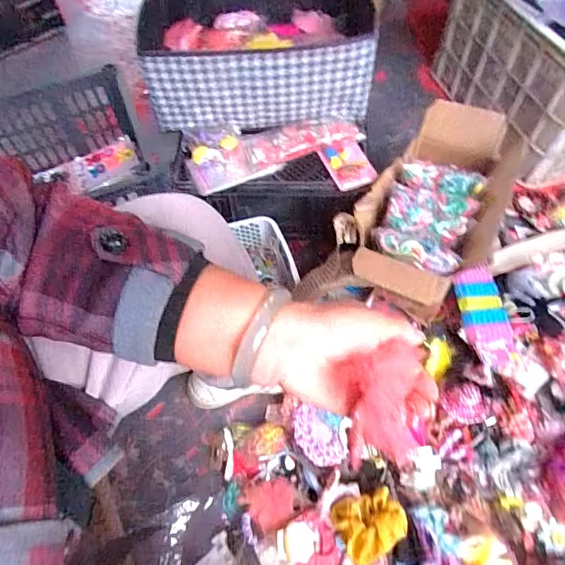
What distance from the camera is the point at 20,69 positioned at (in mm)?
1388

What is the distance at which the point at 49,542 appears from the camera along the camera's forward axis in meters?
0.221

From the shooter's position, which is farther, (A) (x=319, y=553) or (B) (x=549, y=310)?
(B) (x=549, y=310)

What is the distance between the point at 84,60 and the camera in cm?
135.2

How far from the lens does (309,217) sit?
85.6 cm

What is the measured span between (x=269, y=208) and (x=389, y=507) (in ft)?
1.735

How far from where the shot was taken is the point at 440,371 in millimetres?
753

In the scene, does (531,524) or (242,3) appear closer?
(531,524)

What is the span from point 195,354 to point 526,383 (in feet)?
2.119

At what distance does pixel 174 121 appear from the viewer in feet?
2.676

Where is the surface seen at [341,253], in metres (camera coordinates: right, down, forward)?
(0.099, -0.052, 0.723)

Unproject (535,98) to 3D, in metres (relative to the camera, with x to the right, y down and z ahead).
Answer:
(0.536, -0.392, 0.890)

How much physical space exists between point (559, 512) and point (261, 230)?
661 mm

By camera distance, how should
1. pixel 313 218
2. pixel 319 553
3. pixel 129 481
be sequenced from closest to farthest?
pixel 319 553 → pixel 129 481 → pixel 313 218

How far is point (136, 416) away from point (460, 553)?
1.738ft

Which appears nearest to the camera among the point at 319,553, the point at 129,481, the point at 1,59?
the point at 319,553

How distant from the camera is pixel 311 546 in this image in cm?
62.7

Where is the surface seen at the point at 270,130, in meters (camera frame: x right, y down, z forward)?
(-0.025, -0.308, 0.837)

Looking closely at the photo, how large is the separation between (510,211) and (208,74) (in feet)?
2.282

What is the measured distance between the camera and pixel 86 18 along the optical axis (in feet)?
5.178

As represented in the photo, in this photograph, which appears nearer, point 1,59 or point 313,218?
point 313,218

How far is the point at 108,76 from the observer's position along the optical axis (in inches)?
33.36

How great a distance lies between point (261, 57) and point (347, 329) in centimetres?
56.4
